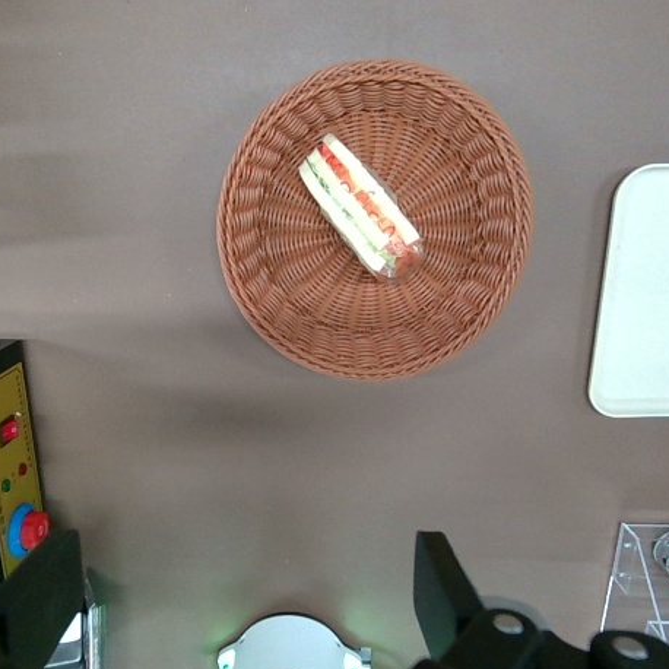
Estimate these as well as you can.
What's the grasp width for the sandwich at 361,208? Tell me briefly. Measured across, the sandwich at 361,208 comes to 5.1 cm.
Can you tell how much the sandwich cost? No, I can't tell its price from the photo.
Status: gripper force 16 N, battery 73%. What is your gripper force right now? 16 N.
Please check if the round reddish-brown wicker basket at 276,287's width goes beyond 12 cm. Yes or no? Yes.
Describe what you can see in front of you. A wrapped sandwich lies in a round woven basket on a grey-brown surface, with a white tray to the right. At the left edge is a yellow panel with a red button, and a clear plastic object is at the lower right. Dark gripper parts and a rounded white object show along the bottom.
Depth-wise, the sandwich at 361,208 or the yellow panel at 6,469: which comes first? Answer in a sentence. Between the yellow panel at 6,469 and the sandwich at 361,208, the nearer to the camera turns out to be the sandwich.
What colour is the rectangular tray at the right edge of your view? White.
